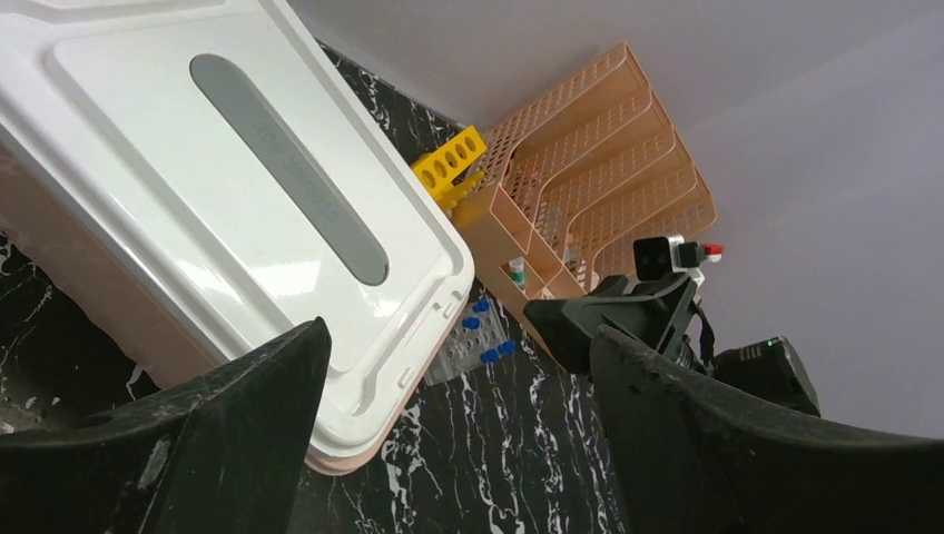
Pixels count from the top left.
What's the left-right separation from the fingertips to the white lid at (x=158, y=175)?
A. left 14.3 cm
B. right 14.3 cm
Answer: A. left 14.3 cm
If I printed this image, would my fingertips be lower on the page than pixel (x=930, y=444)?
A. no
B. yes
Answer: A. no
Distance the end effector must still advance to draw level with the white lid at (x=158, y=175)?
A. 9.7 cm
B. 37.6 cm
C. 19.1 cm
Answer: A. 9.7 cm
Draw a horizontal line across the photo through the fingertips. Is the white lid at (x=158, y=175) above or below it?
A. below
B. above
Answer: B. above
